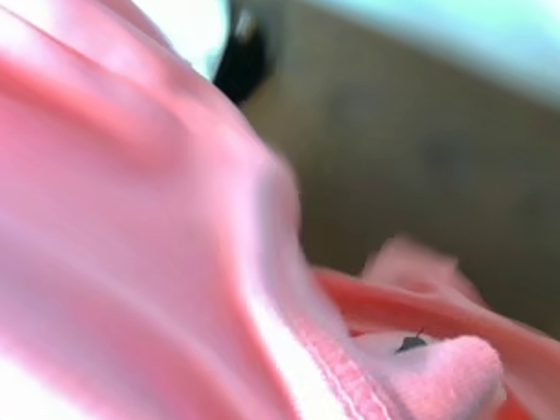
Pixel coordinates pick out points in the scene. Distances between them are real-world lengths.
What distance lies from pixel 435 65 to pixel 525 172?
143 mm

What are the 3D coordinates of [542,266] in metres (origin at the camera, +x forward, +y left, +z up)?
(0.395, -0.182, -0.040)

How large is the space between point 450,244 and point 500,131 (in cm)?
11.2

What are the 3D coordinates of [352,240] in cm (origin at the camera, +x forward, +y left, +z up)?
(45.4, -5.6, -2.3)

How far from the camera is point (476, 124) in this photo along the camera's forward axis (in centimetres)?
47.7

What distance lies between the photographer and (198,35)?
0.52m

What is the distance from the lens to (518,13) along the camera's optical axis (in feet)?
1.42

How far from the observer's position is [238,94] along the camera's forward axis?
564 millimetres

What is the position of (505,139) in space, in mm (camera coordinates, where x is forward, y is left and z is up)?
(460, -183, 57)

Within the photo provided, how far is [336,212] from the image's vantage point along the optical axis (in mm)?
472

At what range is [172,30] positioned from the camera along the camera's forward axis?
0.52 metres

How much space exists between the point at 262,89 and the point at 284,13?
4.31 inches

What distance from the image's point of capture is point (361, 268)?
439 mm

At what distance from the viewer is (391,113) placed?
0.51 m

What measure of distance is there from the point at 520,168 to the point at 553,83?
0.277ft

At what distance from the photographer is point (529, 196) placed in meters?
0.43

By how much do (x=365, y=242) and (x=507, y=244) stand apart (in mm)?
105
